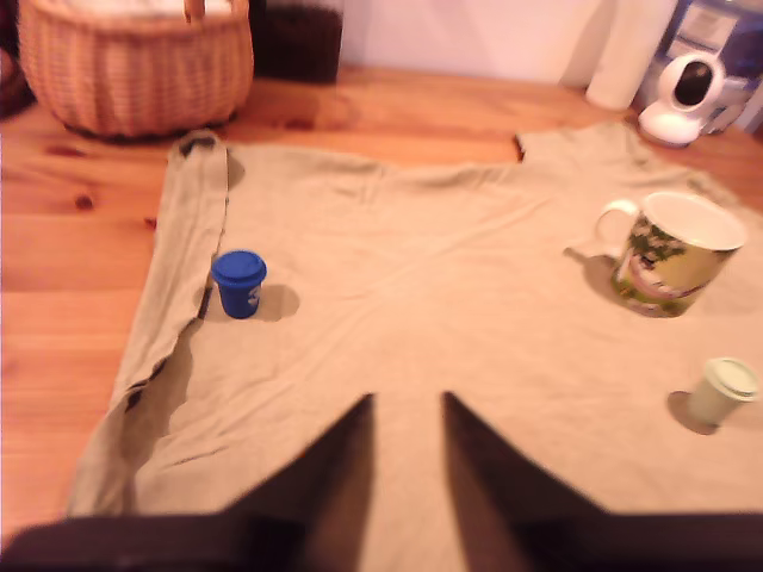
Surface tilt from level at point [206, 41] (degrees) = 85
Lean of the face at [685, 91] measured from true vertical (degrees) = 9
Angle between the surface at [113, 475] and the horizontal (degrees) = 65
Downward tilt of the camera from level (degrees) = 41
